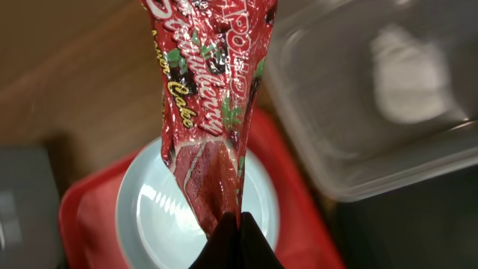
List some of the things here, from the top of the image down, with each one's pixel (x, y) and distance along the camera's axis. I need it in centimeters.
- white object: [411, 75]; 23.7 cm
- red tray: [87, 223]; 31.2 cm
- white plate: [157, 227]; 28.3 cm

